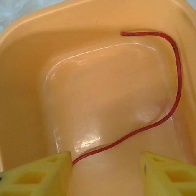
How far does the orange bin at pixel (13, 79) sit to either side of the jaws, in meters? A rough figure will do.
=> 0.08 left
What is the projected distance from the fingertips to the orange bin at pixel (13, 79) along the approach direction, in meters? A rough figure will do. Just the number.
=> 0.07
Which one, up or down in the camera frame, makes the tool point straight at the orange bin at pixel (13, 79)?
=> up
